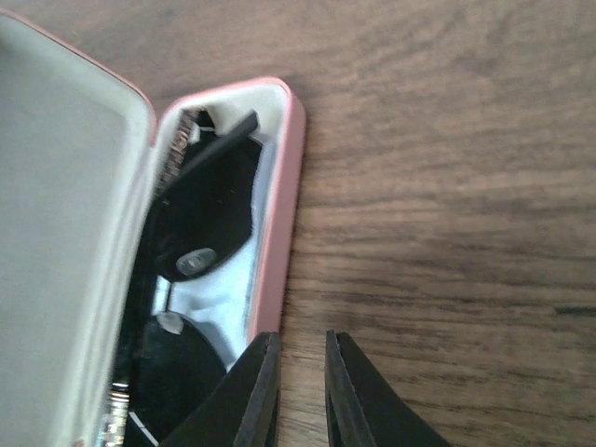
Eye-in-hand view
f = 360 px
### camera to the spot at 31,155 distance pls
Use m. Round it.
About 0.13 meters.

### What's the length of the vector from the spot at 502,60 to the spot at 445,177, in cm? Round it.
About 4 centimeters.

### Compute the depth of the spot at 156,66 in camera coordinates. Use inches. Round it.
About 8 inches.

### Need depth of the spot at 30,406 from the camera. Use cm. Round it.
About 13 centimeters.

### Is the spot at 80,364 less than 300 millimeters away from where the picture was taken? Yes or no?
Yes.

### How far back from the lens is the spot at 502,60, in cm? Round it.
About 11 centimeters.

